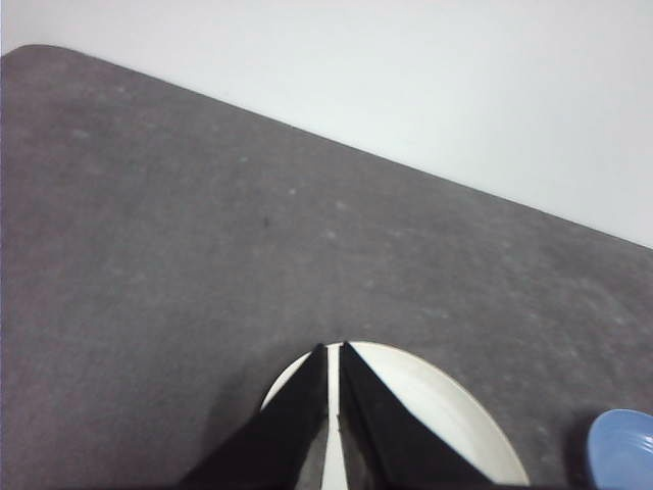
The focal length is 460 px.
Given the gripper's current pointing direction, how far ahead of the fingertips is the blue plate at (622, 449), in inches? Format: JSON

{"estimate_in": 8.9}

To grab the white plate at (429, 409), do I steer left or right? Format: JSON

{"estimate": "right"}

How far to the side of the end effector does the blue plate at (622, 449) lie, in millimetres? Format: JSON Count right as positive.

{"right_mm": 261}

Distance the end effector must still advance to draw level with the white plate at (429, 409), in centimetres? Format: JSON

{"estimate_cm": 20.0}

